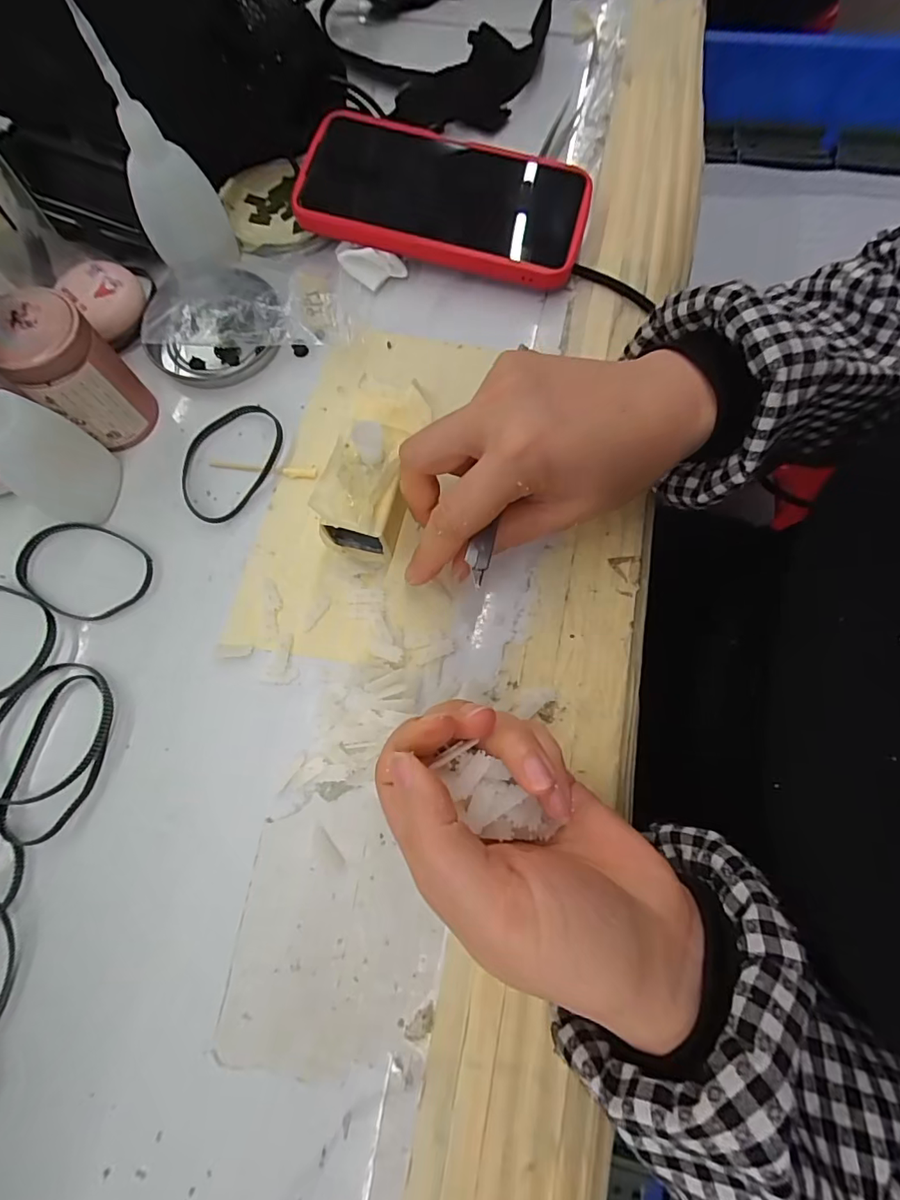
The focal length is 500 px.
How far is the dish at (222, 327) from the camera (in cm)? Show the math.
Opposite edges: (141, 329), (286, 329)
True size ≈ 8.3 cm
Size in the image = 286 - 141 = 145 px
Distance = focal length · true size / size in the image = 500 · 8.3 / 145 = 28.6 cm
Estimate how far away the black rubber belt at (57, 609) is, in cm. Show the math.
Opposite edges: (14, 572), (154, 572)
True size ≈ 7.1 cm
Size in the image = 154 - 14 = 140 px
Distance = focal length · true size / size in the image = 500 · 7.1 / 140 = 25.4 cm
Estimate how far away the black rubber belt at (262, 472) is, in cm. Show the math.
Opposite edges: (268, 410), (191, 513)
True size ≈ 7.0 cm
Size in the image = √((268 - 191)² + (513 - 410)²) = 129 px
Distance = focal length · true size / size in the image = 500 · 7.0 / 129 = 27.1 cm
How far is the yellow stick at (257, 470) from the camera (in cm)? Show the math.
Opposite edges: (210, 467), (317, 473)
True size ≈ 5.8 cm
Size in the image = √((317 - 210)² + (473 - 467)²) = 107 px
Distance = focal length · true size / size in the image = 500 · 5.8 / 107 = 27.1 cm
